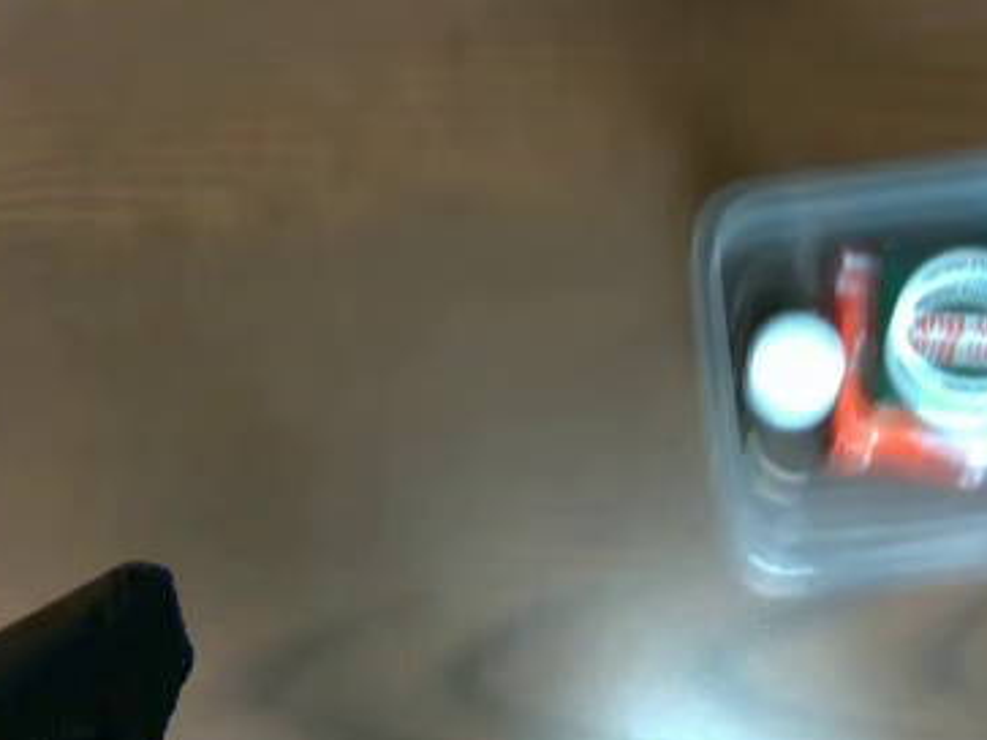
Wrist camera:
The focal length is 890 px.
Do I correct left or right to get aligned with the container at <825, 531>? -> right
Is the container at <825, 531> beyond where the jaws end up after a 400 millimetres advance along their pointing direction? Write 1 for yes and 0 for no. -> 0
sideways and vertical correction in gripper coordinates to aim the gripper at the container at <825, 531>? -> right by 106 millimetres; down by 189 millimetres
